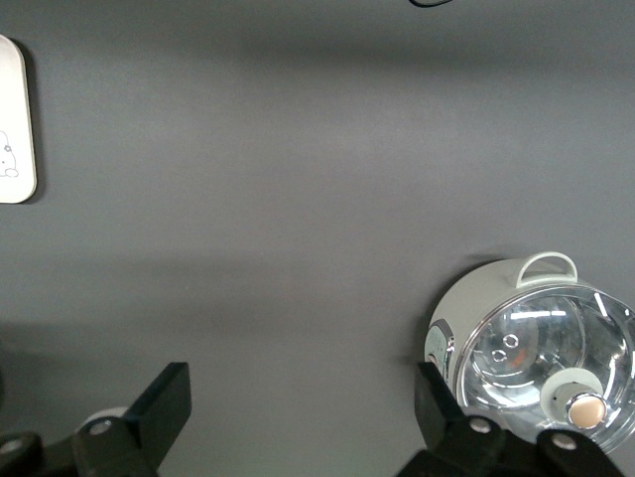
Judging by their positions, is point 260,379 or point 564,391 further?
point 260,379

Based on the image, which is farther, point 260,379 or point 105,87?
point 260,379

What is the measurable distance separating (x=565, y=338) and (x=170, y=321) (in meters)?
0.532

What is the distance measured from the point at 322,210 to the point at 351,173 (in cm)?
6.4

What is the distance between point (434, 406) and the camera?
0.120 metres

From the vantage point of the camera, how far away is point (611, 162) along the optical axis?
522 mm

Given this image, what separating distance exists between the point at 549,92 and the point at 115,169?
595 millimetres

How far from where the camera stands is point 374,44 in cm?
49.4

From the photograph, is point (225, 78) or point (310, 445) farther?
point (310, 445)

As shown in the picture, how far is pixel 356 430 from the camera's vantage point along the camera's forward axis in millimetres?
604

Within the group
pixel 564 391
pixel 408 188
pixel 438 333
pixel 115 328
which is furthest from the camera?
pixel 115 328

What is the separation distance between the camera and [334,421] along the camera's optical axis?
0.602 meters

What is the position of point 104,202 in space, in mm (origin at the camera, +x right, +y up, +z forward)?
(-303, 53, 537)

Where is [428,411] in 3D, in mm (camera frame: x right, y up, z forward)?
(36, -58, 128)

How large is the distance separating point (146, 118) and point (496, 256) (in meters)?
0.523

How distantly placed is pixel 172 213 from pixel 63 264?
0.183 meters

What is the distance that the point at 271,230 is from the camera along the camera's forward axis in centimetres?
54.2

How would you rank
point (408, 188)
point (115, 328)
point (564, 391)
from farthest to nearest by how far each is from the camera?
point (115, 328) → point (408, 188) → point (564, 391)

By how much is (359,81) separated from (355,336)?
14.09 inches

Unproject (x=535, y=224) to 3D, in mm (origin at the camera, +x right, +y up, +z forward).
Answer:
(304, 22, 538)

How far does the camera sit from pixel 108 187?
1.748ft

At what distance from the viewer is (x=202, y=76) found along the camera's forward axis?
0.503 metres

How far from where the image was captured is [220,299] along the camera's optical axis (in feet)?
1.847
